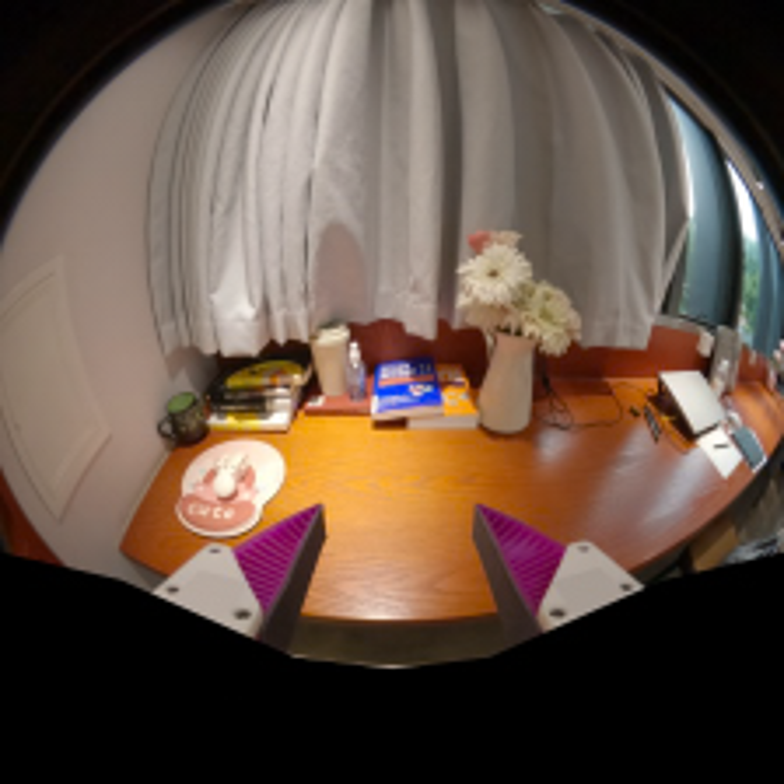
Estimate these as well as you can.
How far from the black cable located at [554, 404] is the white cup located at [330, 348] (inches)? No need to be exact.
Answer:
approximately 22 inches
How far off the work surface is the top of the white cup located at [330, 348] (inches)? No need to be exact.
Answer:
approximately 7 inches
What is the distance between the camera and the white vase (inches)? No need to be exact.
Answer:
approximately 23 inches
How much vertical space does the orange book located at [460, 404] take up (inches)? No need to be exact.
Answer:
approximately 2 inches
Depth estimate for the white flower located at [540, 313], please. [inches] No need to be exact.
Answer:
approximately 18 inches
